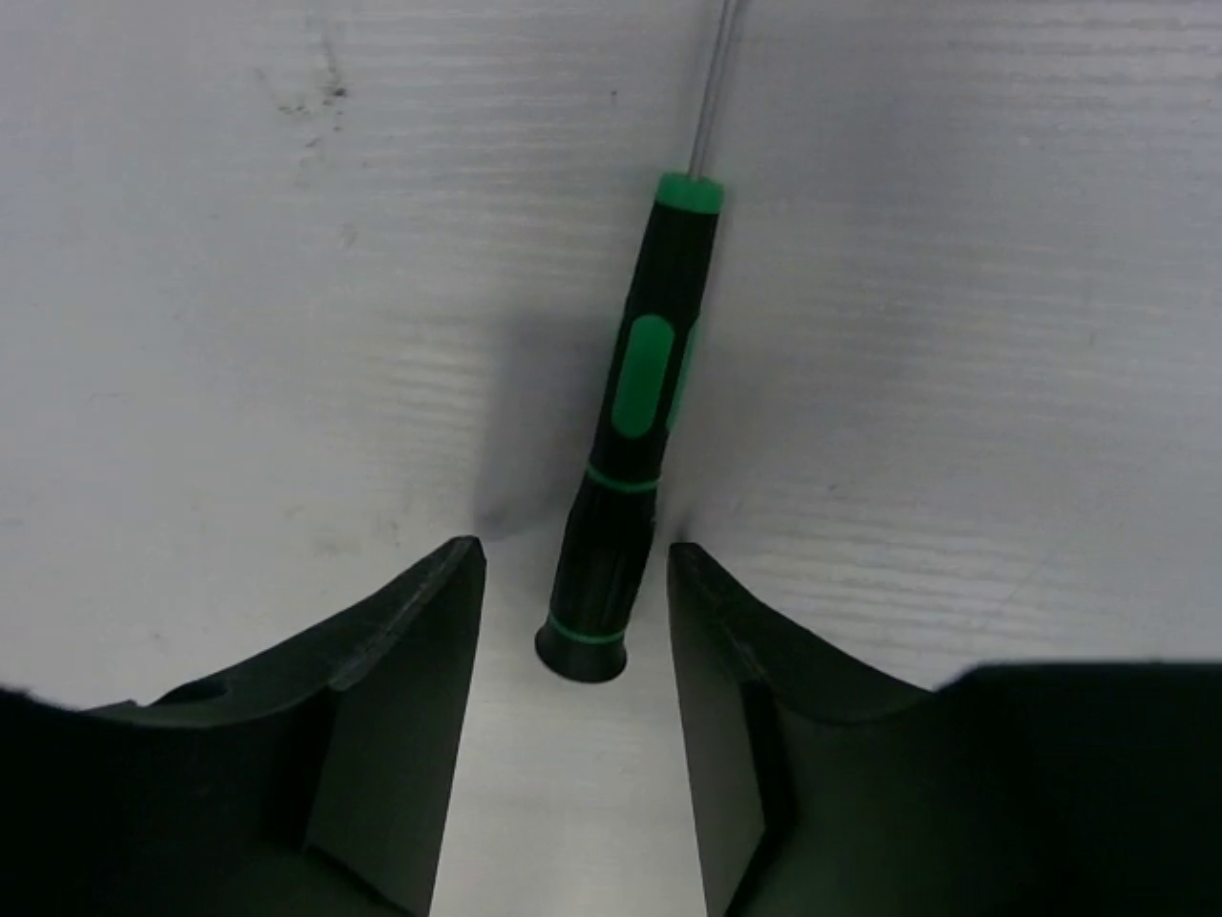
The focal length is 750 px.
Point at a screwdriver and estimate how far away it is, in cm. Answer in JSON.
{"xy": [632, 413], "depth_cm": 12.2}
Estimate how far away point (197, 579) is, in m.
0.17
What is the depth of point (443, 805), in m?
0.12
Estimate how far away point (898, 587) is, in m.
0.15
